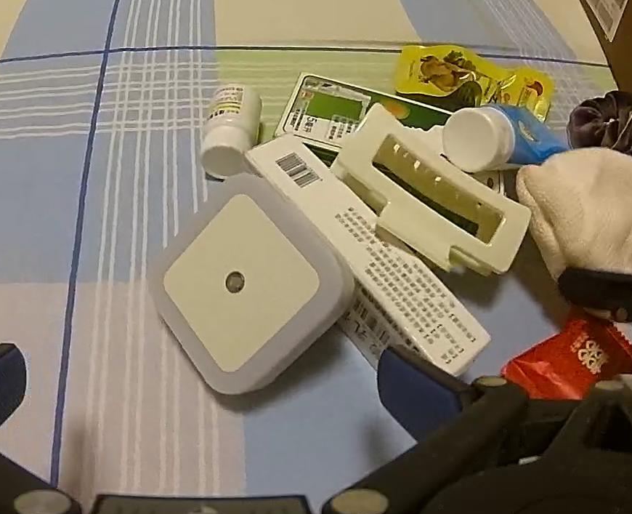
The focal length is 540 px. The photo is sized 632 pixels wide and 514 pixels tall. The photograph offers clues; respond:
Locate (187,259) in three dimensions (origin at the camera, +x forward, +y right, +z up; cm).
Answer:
(20.1, -4.8, -0.1)

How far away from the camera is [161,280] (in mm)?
206

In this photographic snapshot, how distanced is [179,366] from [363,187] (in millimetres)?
104

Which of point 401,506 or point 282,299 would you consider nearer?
point 401,506

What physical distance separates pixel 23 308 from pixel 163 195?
88 millimetres

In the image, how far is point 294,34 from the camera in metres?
0.347

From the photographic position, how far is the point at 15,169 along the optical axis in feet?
0.828

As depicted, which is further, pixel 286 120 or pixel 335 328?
pixel 286 120

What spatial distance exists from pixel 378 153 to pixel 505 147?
0.195ft

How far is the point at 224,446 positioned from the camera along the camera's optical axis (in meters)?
0.196

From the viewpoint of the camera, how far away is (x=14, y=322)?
207 mm

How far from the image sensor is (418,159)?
218 millimetres

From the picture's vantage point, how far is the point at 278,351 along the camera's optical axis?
0.599ft

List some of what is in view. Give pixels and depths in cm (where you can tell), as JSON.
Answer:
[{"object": "red packet", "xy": [573, 358], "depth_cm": 21.3}, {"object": "blue tube", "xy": [529, 139]}, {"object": "square white night light", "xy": [246, 289], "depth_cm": 18.9}, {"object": "long white barcoded box", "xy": [405, 285], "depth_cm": 20.1}, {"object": "pill bottle", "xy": [232, 126], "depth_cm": 25.5}, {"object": "yellow snack packet", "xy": [443, 70], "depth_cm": 31.6}]

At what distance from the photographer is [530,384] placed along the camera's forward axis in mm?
209

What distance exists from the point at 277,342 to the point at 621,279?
0.469 feet

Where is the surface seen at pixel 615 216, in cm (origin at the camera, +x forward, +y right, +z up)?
(21.7, 13.6, 1.5)

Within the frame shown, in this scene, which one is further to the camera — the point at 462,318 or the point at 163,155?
the point at 163,155
